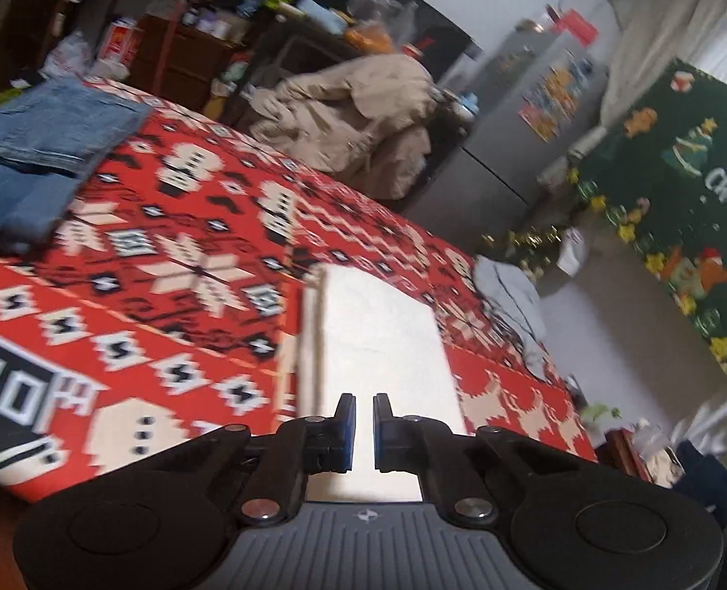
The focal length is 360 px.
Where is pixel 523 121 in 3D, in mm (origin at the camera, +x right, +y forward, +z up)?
(713, 1387, 798)

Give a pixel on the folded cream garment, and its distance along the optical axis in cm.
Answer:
[379, 339], 28.1 cm

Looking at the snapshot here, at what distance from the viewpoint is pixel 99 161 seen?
0.874 ft

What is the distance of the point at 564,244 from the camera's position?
4.466 feet

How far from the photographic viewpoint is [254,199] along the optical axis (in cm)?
41.7

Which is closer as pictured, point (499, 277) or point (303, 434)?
point (303, 434)

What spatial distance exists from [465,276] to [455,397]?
40.1 centimetres

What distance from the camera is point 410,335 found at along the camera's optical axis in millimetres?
314

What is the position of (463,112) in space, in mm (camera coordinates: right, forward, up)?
(448, 1451, 834)

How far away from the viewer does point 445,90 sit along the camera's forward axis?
4.970 ft

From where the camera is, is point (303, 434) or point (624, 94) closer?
point (303, 434)

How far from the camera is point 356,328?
0.895ft

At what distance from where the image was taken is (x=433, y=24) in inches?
58.60

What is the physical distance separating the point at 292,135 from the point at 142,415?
35.65 inches

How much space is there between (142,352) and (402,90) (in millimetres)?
959

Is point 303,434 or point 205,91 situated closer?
point 303,434

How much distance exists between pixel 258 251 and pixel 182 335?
14.0 cm

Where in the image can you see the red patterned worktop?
(184, 270)

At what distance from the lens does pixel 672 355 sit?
0.859m
